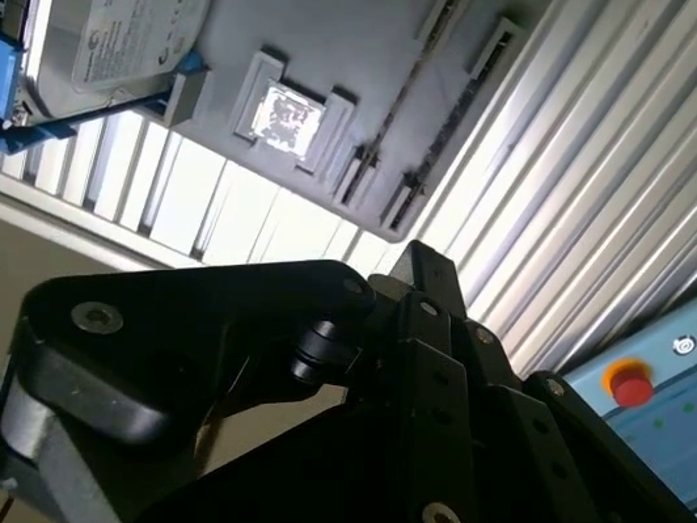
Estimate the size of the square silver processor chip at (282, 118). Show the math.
True size ≈ 3.7 cm
Endpoints: (258, 106), (314, 134)
Apparent size = √((314 - 258)² + (134 - 106)²) = 63 px
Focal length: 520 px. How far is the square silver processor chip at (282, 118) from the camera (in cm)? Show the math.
Distance from the camera = focal length · true size / apparent size = 520 · 3.7 / 63 = 30.5 cm
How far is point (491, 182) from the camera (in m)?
0.359
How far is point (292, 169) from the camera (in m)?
0.339
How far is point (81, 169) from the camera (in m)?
0.351
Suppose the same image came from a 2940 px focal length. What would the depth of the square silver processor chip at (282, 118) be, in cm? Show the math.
Distance from the camera = focal length · true size / apparent size = 2940 · 3.7 / 63 = 172.7 cm
